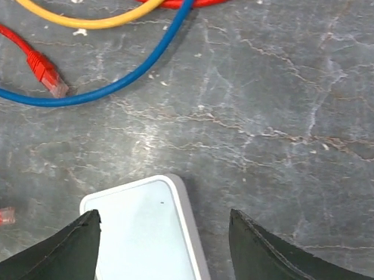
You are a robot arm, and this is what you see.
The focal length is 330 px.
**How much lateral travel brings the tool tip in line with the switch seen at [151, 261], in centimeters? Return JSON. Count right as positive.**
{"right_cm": -0.9}

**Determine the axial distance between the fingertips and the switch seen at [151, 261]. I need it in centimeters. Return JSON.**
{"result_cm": 0.8}

